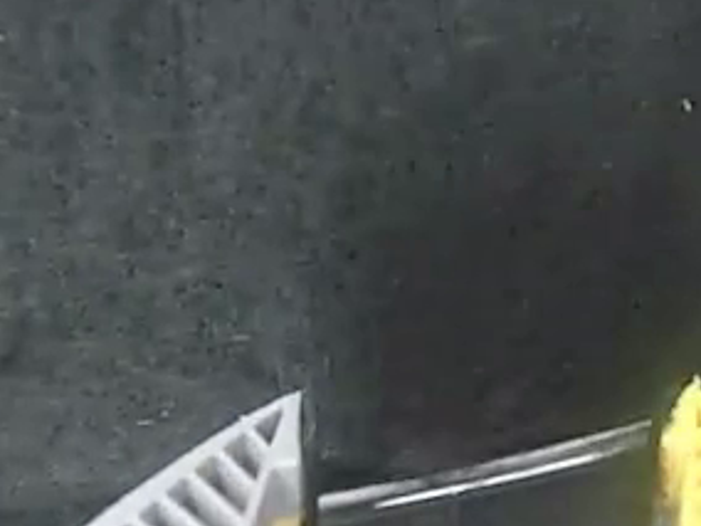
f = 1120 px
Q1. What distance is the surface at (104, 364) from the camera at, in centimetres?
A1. 13.3

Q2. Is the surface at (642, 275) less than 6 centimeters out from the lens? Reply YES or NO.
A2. NO

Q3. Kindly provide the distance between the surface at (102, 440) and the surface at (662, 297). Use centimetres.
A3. 6.8

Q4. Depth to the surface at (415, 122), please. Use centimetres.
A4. 12.3

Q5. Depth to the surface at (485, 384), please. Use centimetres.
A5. 13.1

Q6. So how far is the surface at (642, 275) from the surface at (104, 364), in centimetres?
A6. 6.3

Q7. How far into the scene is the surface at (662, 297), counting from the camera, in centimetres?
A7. 12.7

